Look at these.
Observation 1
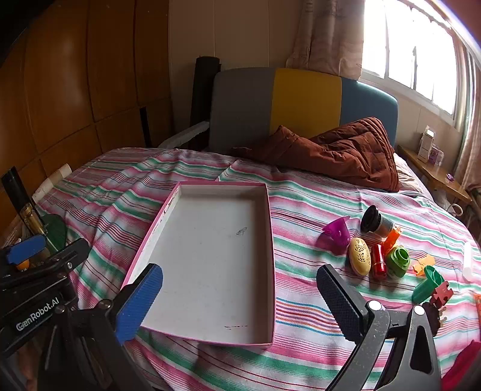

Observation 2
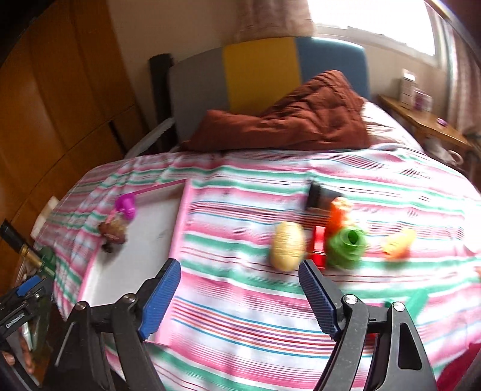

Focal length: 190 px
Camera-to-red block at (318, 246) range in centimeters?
around 22.3 cm
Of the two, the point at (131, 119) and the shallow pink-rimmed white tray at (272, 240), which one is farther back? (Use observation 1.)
the point at (131, 119)
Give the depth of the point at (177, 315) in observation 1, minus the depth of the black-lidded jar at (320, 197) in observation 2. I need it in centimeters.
-6.5 cm
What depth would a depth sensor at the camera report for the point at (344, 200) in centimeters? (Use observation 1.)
around 39.1 cm
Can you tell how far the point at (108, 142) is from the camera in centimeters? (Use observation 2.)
around 101.2 cm
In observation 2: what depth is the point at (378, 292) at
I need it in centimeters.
around 17.4 cm
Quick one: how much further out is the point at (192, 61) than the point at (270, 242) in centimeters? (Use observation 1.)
around 80.4 cm
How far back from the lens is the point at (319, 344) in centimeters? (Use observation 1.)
around 15.9 cm
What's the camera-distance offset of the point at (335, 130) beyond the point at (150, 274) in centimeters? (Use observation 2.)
around 14.1 cm
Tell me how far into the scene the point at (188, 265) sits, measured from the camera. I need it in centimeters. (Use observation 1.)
around 25.5 cm
